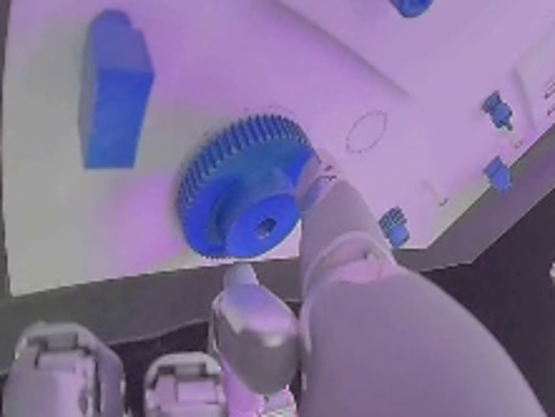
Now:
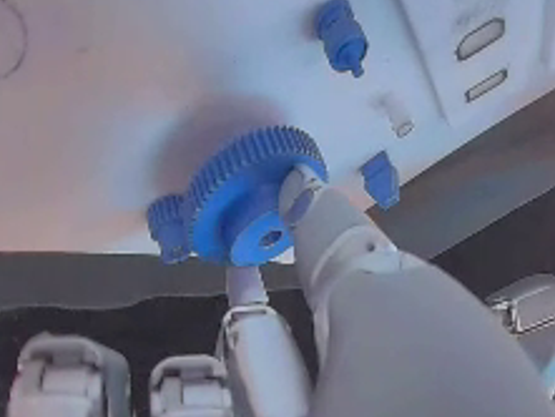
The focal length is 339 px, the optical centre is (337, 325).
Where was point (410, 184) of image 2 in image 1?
[514, 165]
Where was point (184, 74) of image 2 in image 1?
[430, 129]
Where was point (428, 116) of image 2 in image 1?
[527, 123]
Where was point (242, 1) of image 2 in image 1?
[464, 93]
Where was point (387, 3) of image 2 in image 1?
[517, 76]
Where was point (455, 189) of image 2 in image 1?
[537, 163]
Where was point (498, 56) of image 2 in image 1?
out of view
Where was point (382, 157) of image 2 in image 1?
[501, 154]
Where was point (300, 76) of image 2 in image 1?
[474, 121]
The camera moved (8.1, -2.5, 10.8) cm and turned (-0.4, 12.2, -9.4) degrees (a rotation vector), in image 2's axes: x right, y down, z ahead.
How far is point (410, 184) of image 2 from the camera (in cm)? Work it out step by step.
Same point in image 1: (514, 165)
Lens distortion: too large to triangulate
Depth by eye ~ 26.3 cm
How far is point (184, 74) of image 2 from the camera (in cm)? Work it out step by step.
Same point in image 1: (430, 129)
Lens distortion: too large to triangulate
Depth by eye ~ 9.2 cm
